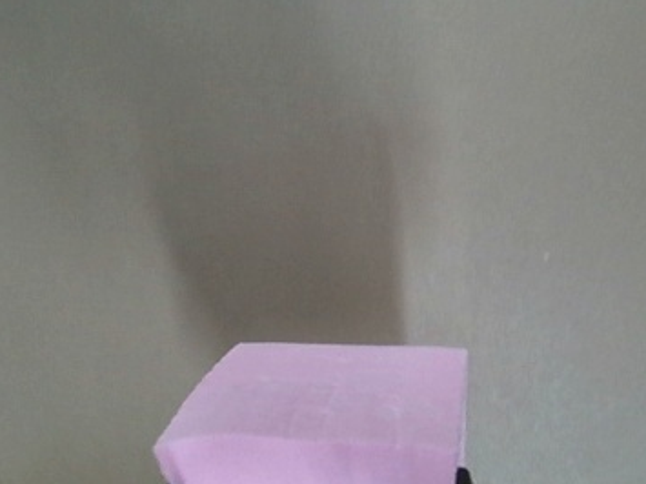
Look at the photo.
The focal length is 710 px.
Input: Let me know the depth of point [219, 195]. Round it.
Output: about 10 inches
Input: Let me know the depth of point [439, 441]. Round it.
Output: about 5 inches
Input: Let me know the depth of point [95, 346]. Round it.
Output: about 10 inches
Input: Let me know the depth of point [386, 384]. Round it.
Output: about 6 inches
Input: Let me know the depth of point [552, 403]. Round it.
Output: about 10 inches
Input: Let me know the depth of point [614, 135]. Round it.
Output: about 9 inches
